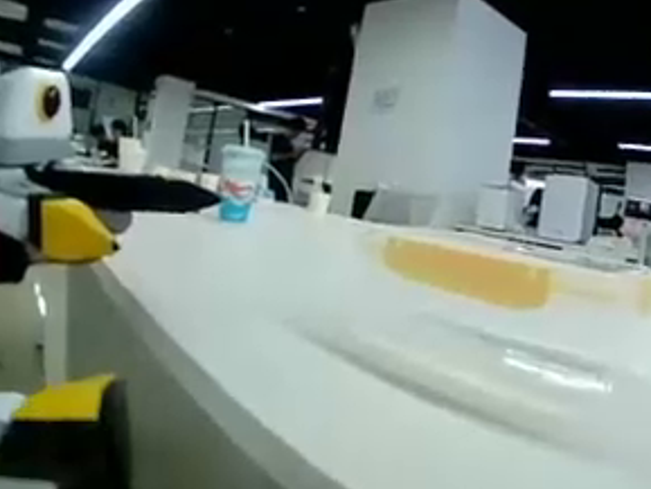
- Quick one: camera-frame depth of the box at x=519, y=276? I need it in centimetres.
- Along the camera's viewing axis, the box at x=519, y=276 is 24.1 centimetres out.
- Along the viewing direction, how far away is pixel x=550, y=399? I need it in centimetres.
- Pixel x=550, y=399 is at a depth of 25.2 centimetres.
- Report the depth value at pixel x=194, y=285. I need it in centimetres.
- Pixel x=194, y=285 is at a depth of 42.5 centimetres.
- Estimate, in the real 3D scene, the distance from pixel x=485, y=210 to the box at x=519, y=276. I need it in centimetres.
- In the real scene, pixel x=485, y=210 and the box at x=519, y=276 are separated by 299.9 centimetres, point to point.
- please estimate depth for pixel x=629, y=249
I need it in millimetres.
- Along the camera's viewing axis, pixel x=629, y=249 is 2252 millimetres out.
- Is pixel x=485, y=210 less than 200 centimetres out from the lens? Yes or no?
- No.
